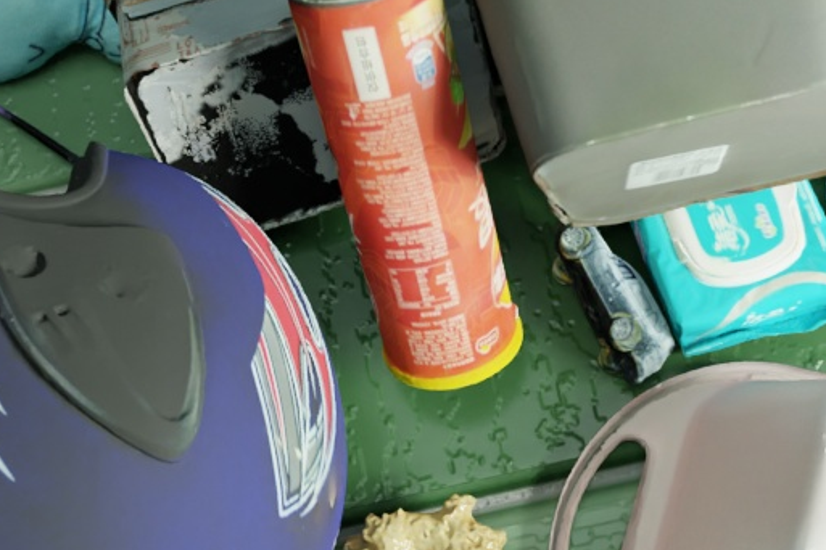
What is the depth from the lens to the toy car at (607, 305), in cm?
74.7
